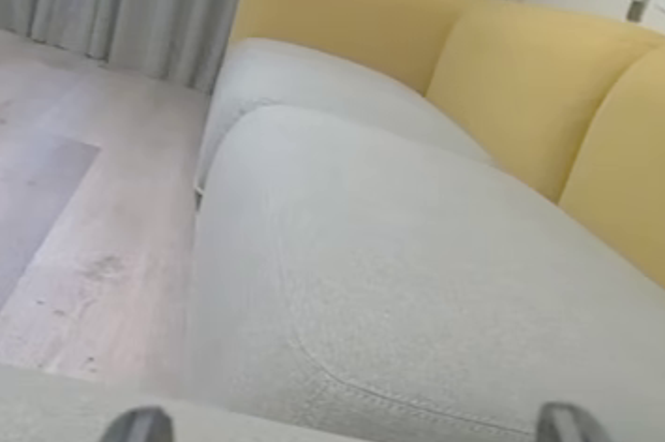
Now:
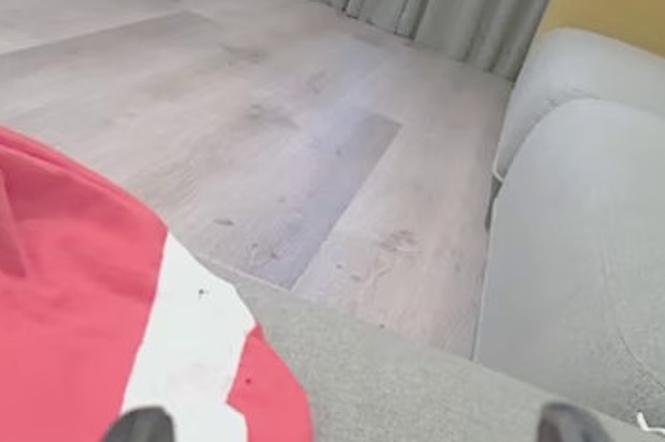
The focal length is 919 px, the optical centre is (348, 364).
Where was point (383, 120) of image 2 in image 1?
[79, 146]
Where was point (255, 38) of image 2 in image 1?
out of view
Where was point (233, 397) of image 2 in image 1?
out of view
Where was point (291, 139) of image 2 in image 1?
out of view
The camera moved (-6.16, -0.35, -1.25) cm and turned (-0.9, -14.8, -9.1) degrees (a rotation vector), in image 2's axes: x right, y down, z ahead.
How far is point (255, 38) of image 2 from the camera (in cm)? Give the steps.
Match in image 1: out of view, so can't triangulate
Estimated depth ≈ 258.5 cm
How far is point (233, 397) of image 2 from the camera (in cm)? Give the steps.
Match in image 1: out of view, so can't triangulate
Estimated depth ≈ 30.4 cm
